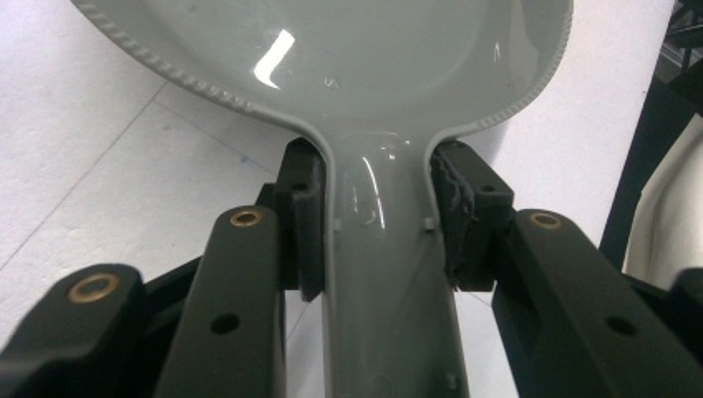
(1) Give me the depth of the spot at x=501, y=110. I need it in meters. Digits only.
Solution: 0.110
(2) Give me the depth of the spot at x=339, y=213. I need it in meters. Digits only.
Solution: 0.092
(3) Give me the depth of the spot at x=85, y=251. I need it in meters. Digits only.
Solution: 0.120
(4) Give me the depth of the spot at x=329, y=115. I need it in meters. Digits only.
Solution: 0.116
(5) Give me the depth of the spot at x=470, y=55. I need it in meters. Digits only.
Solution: 0.139
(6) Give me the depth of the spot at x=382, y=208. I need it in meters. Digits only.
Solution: 0.093
